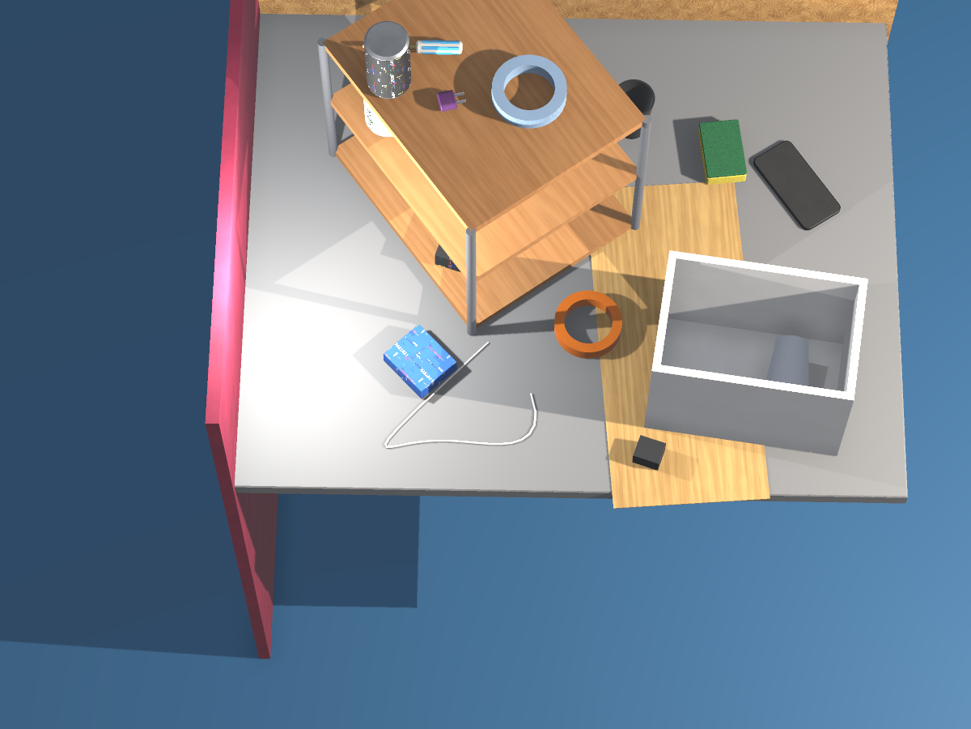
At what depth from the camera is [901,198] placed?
555.4cm

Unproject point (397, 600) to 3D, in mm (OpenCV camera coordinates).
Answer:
(-159, 427, 5227)

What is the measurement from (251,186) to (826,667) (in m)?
1.40

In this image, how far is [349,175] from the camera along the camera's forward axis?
4641 millimetres

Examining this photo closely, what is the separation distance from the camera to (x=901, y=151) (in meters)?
5.59

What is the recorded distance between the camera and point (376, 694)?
5.16 m

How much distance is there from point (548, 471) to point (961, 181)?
1.49m

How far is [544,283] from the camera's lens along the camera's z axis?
4.56m

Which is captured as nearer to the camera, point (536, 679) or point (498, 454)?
point (498, 454)

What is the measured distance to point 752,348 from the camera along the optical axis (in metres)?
4.51

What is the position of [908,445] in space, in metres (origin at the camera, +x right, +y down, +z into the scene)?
(0.783, 0.149, 5.350)

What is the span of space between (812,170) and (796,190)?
46mm

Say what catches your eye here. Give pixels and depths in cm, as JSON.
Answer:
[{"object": "plug", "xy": [448, 100], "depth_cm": 427.1}, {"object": "can", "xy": [387, 59], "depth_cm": 418.1}]

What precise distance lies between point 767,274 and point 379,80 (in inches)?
25.68

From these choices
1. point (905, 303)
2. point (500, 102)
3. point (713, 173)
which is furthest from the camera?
point (905, 303)

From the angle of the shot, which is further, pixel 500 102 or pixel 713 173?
pixel 713 173

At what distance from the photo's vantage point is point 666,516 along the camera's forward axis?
5.29m

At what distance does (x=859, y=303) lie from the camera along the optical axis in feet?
14.13
